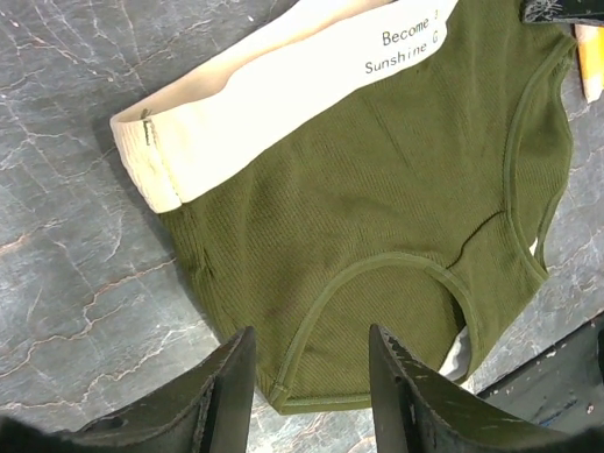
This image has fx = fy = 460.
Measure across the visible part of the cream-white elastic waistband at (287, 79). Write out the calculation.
Real size ≈ 4.4 cm
Edges: (258, 32), (311, 118)
Apparent size = √((311 - 258)² + (118 - 32)²) = 101 px
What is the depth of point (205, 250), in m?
0.200
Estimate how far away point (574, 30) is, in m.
0.318
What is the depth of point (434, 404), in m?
0.084
